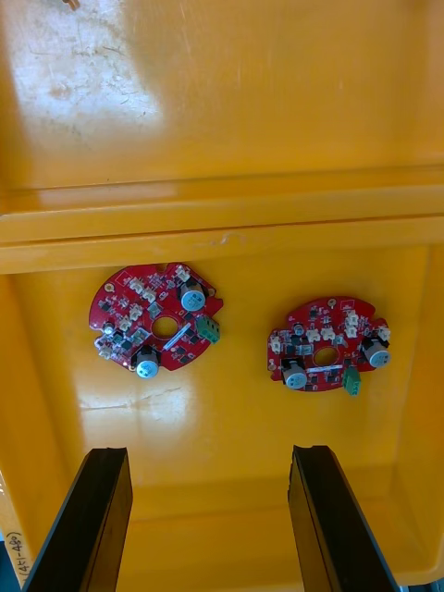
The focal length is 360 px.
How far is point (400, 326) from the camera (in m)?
0.28
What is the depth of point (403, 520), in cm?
32.5
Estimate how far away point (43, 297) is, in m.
0.26
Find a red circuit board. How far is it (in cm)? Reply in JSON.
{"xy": [116, 299], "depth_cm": 24.9}
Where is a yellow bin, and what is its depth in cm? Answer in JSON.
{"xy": [277, 157], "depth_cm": 23.5}
